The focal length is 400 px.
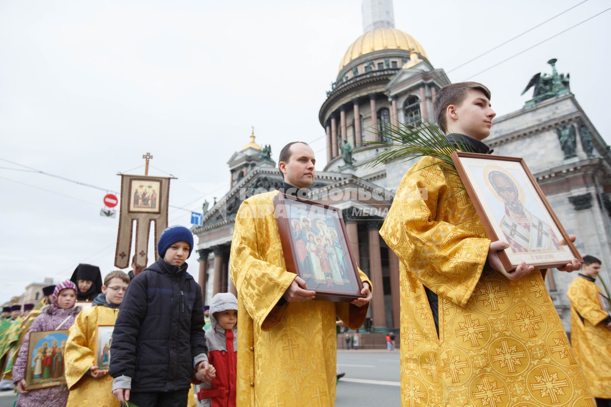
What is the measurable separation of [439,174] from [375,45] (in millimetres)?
43126

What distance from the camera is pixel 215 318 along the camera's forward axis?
399 cm

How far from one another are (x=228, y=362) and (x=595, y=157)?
23118 mm

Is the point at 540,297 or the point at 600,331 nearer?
the point at 540,297

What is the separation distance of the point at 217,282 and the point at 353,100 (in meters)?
21.3

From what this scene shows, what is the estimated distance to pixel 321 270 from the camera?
2430mm

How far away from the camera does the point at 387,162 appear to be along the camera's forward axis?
2309 millimetres

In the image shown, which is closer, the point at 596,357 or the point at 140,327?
the point at 140,327

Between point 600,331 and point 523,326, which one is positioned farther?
point 600,331

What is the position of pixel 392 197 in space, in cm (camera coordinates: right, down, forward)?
(487, -33, 2234)

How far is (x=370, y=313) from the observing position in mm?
25938

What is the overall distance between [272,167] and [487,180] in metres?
27.5

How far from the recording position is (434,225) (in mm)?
2004

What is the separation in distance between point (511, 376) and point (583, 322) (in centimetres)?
412

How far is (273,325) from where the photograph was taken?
225 centimetres

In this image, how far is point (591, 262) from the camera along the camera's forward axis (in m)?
4.98

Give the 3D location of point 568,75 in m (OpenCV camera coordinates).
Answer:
(15.70, -7.62, 23.77)

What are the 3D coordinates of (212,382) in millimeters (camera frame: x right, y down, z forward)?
(-829, 1586, 3535)

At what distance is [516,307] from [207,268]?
38.6 m

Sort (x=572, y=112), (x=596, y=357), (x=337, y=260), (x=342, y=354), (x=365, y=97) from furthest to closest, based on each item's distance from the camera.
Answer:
(x=365, y=97) → (x=572, y=112) → (x=342, y=354) → (x=596, y=357) → (x=337, y=260)

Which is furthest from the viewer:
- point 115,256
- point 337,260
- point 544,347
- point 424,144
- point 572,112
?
point 572,112

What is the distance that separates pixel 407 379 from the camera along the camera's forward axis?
2000mm

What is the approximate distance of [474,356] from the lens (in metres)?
1.79
